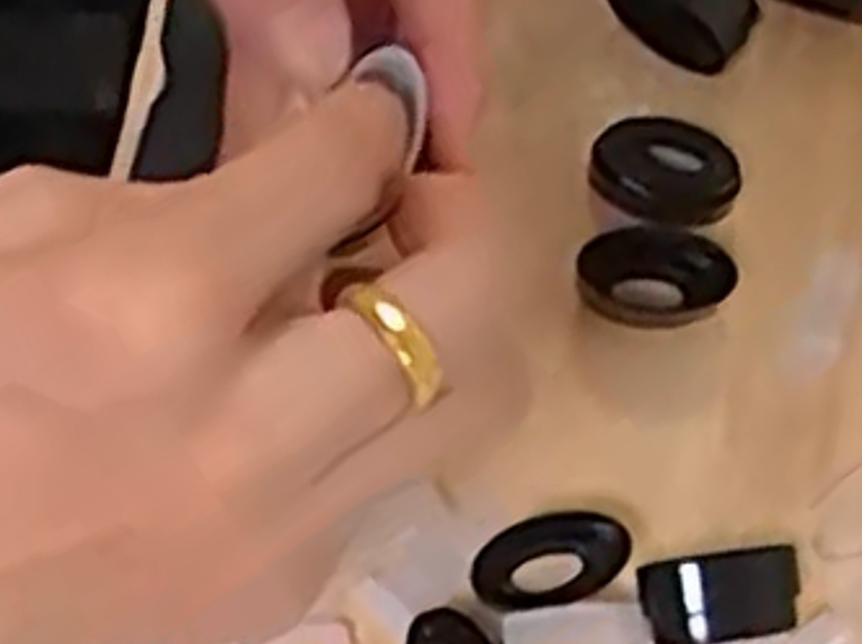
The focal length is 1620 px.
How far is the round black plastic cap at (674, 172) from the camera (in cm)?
36.7
